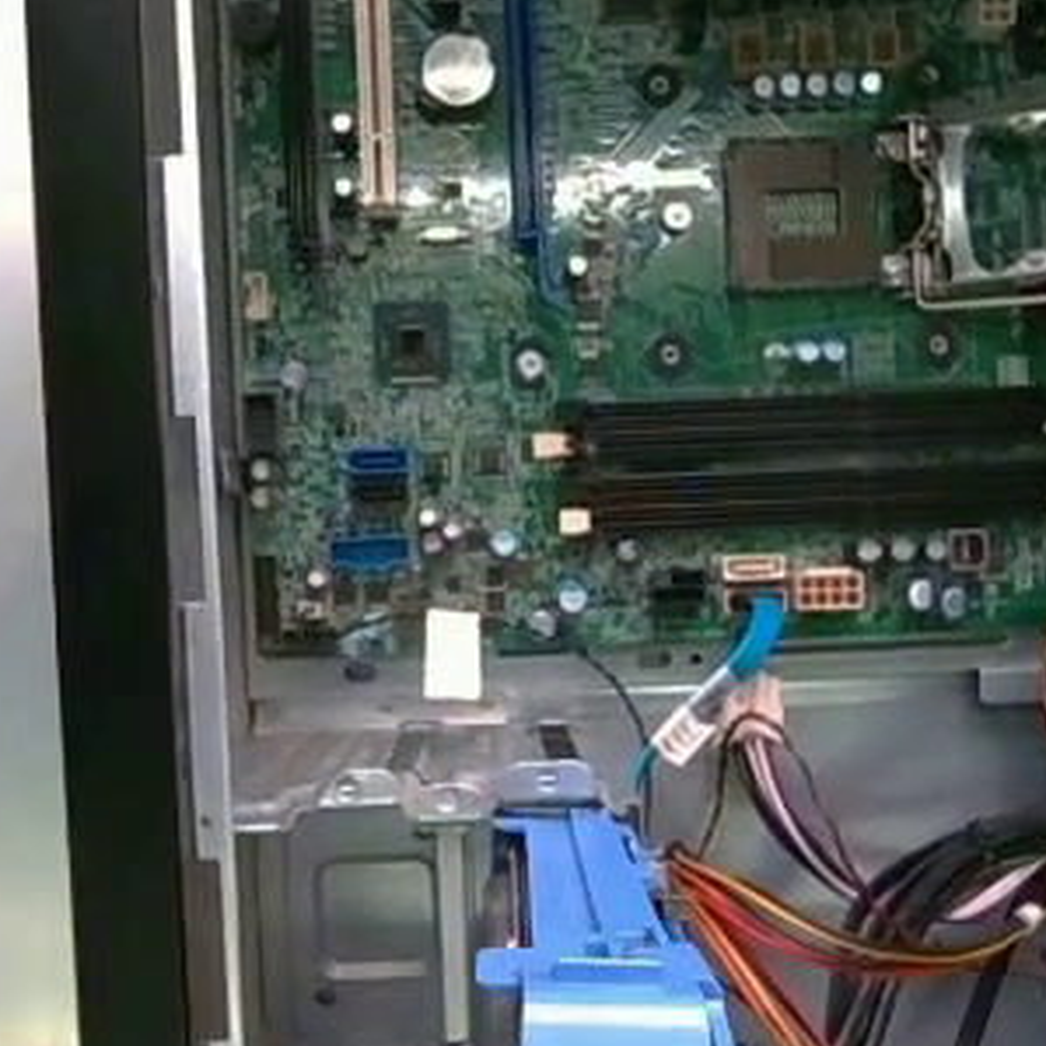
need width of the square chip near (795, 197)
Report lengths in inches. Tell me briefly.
To fit around the square chip near (795, 197), the fingers should spread 1.7 inches.
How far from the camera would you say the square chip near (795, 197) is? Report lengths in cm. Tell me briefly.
The depth of the square chip near (795, 197) is 38.8 centimeters.
